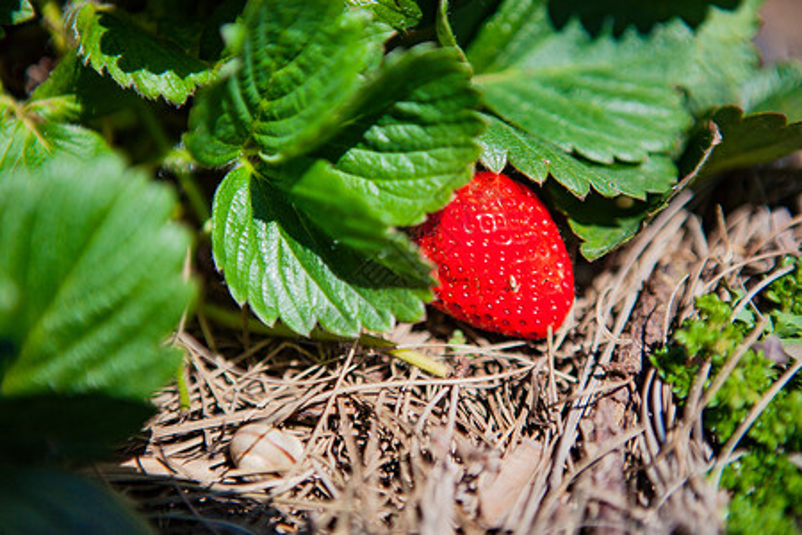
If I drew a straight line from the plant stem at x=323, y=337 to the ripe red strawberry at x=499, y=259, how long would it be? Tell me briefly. My estimate is 40 millimetres.
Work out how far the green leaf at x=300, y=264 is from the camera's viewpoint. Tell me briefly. The camera is 172 millimetres from the green leaf at x=300, y=264.
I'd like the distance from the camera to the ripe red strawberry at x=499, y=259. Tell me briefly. It's about 180 millimetres away.
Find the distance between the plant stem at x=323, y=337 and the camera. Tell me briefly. The plant stem at x=323, y=337 sits about 189 millimetres away.
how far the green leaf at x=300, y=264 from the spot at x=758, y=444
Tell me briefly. My estimate is 91 millimetres.
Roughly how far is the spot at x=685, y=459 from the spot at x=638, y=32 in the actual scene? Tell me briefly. Best guess: 88 millimetres.
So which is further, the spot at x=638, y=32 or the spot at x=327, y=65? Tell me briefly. The spot at x=638, y=32, by depth.
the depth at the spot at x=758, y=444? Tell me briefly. The depth is 170 millimetres.
